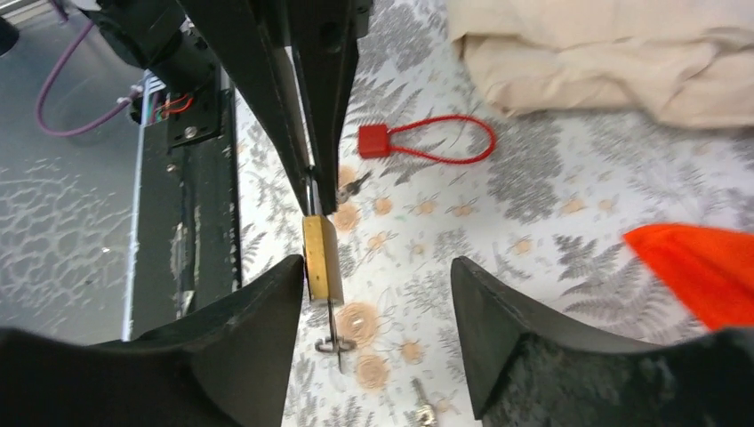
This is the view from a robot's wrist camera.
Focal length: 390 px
left or right the small key at pixel <425, 408>: right
distance, fingertips to the beige cloth at pixel <655, 55> (cm): 32.8
